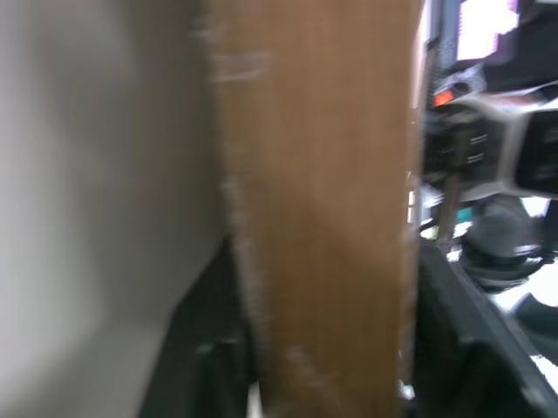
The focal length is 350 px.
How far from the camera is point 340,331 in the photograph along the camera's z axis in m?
0.060

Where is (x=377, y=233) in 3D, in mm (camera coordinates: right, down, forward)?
(16, 4, 56)

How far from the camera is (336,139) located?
0.056 metres

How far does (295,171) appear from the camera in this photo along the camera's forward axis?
0.189ft

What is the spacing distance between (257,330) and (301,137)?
0.115 feet

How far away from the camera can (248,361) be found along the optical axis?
64 millimetres

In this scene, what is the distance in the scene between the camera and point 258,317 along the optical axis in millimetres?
61

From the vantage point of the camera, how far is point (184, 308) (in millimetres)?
59

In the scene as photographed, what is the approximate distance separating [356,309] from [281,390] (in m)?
0.021

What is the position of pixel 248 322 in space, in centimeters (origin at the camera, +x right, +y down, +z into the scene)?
(-0.5, 2.0, 6.1)

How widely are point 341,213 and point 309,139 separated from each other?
0.013 meters

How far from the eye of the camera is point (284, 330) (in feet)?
0.201

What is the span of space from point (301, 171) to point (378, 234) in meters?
0.016

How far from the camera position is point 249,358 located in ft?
0.203

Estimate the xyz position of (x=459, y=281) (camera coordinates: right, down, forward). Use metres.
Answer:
(0.035, 0.014, 0.066)

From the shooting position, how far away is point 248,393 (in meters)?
0.068

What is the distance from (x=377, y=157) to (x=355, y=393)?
0.042 metres
